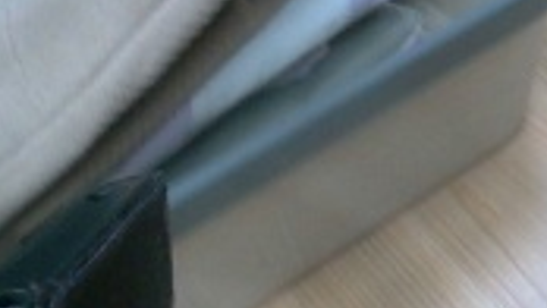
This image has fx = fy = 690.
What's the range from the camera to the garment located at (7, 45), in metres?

0.199m.

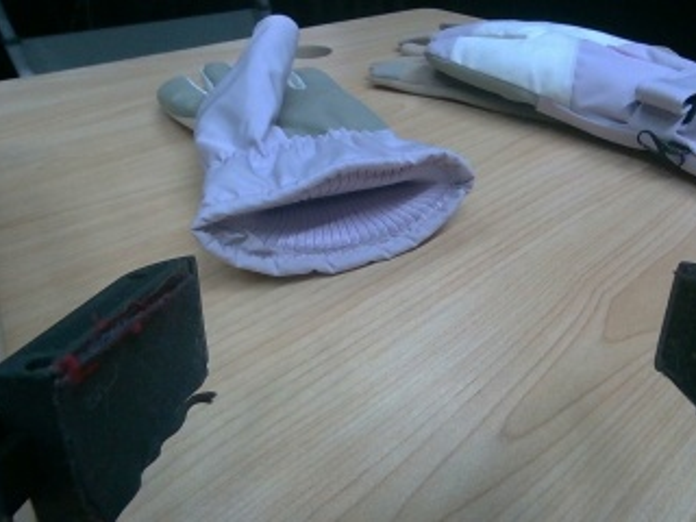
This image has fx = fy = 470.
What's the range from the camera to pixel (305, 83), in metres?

0.323m.

